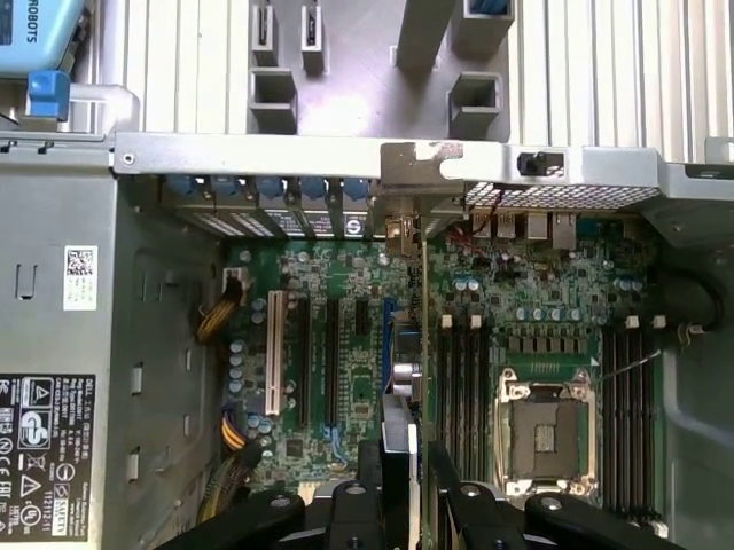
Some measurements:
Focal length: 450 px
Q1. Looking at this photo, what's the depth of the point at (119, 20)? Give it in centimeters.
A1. 35.6 centimeters

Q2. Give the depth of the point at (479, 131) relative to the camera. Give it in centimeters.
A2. 35.0 centimeters

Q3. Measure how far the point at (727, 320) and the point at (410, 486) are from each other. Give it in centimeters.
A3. 27.8 centimeters

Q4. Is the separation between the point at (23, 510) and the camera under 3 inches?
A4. Nope

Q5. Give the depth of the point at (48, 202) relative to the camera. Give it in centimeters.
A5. 17.8 centimeters

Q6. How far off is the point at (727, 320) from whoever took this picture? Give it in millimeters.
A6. 284 millimeters

